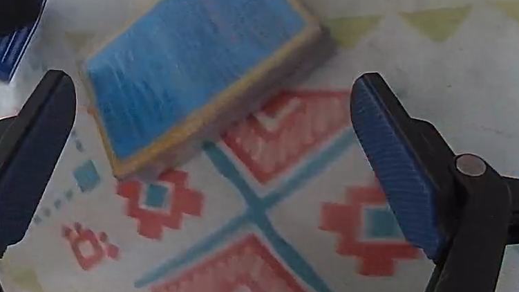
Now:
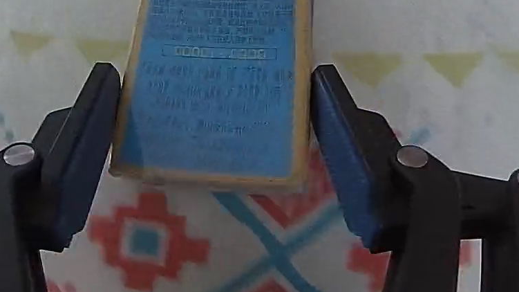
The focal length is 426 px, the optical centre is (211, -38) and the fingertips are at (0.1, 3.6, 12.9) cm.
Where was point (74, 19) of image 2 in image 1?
[111, 16]
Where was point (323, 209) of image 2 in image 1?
[298, 168]
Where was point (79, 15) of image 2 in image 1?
[114, 13]
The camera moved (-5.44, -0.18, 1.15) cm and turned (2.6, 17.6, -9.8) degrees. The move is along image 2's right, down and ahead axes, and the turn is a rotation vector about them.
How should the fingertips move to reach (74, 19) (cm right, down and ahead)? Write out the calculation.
In image 1: (111, 16)
Lens distortion: small
Without the rotation = (111, 16) rotated by (-2.6, -17.6, 9.8) degrees = (-55, 12)
Shift in x = -55 - 74 = -129 px
Pixels from centre = -55 - 211 = -266 px
Depth = (focal length · move right - pixels from centre · move ahead) / shift = (426 · (-5.44) - (-266) · 1.15) / (-129) = (-2317.44 - (-305.9)) / (-129) = -2011.54 / (-129) = 15.6 cm
Right of the camera ≈ -5.2 cm
Down from the camera ≈ 2.2 cm
Offset = (right, down, depth) - fingertips = (-5.2, 2.2, 15.6) - (0.1, 3.6, 12.9) = (-5.3, -1.4, 2.7) cm
Between the fingers? no
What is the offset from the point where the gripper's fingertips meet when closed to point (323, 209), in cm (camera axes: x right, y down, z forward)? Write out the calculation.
In image 1: (298, 168)
Lens distortion: significant, but it mostly cancels in the depth
Without the rotation = (298, 168) rotated by (-2.6, -17.6, 9.8) degrees = (128, 193)
Shift in x = 128 - 323 = -195 px
Pixels from centre = 128 - 211 = -83 px
Depth = (focal length · move right - pixels from centre · move ahead) / shift = (426 · (-5.44) - (-83) · 1.15) / (-195) = (-2317.44 - (-95.45)) / (-195) = -2221.99 / (-195) = 11.4 cm
Right of the camera ≈ 3.5 cm
Down from the camera ≈ 7.8 cm
Offset = (right, down, depth) - fingertips = (3.5, 7.8, 11.4) - (0.1, 3.6, 12.9) = (3.4, 4.2, -1.5) cm
Between the fingers? no
